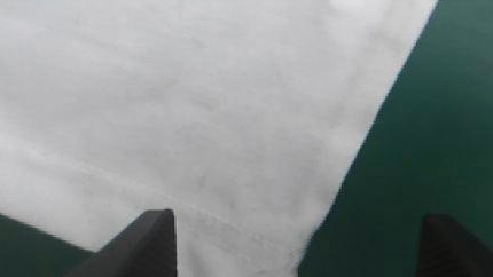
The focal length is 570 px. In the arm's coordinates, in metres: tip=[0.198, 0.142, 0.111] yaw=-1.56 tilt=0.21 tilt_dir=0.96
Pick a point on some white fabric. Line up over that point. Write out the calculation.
White fabric: pixel (179, 32)
Where the gripper would land: (313, 202)
Error right in the picture ≈ -0.035 m
Error up in the picture ≈ 0.043 m
Picture right, in the arm's axes = (cos(yaw), sin(yaw)) = (cos(-1.56), sin(-1.56)) = (0.011, -1.000)
Picture up, in the arm's axes = (-sin(yaw), cos(yaw)) = (1.000, 0.011)
Move = error right × picture right + error up × picture up = -0.035 × (0.011, -1.000) + 0.043 × (1.000, 0.011) = (0.043, 0.035) m
New position = tip + move = (0.198, 0.142) + (0.043, 0.035) = (0.241, 0.177) m
Length of the move = √(0.043² + 0.035²) = 0.055 m
Lined up to begin with (within 0.02 m)? 0.055 ≥ 0.02, so no
